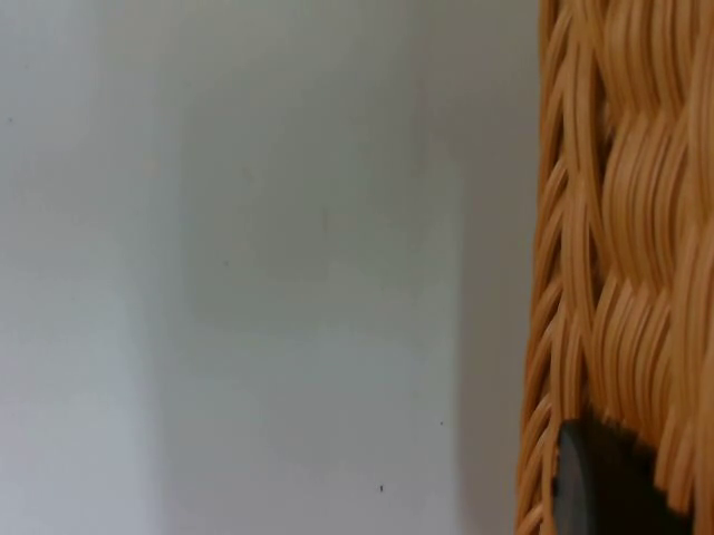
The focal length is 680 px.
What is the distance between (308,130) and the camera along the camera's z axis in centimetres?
19.5

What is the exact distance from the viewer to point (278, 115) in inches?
7.51

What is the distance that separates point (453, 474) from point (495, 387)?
34 mm

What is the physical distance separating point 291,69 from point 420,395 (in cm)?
11.2

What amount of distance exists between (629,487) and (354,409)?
113 millimetres

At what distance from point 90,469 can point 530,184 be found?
16.1 centimetres

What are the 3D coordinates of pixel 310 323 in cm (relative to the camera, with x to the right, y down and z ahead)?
(-1.5, 1.3, 20.6)

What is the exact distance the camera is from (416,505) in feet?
0.780

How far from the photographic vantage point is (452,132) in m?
0.217

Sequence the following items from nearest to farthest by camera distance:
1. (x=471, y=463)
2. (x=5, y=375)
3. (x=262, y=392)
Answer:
(x=5, y=375), (x=262, y=392), (x=471, y=463)

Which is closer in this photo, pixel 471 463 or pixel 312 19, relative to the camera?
pixel 312 19

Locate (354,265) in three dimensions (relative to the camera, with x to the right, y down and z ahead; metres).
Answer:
(-0.002, -0.004, 0.209)

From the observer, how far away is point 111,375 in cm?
18.2

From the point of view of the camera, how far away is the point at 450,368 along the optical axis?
23.3 cm

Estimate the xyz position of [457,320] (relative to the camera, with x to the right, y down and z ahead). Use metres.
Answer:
(0.033, 0.014, 0.231)

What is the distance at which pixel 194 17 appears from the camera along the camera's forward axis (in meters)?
0.177

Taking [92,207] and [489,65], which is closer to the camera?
[92,207]

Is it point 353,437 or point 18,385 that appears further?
point 353,437

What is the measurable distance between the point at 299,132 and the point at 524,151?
0.079 meters

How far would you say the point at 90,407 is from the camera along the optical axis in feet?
0.595

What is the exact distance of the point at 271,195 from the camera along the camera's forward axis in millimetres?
194

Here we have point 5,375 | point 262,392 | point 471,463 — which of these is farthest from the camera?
point 471,463
